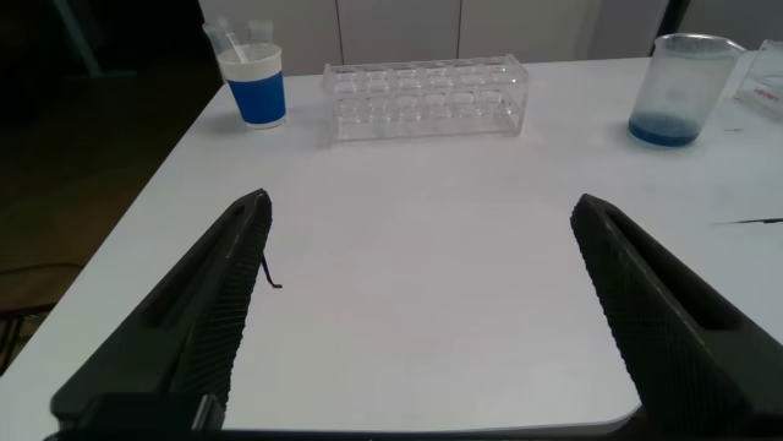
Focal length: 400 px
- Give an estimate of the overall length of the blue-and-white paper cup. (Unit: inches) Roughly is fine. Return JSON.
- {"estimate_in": 4}
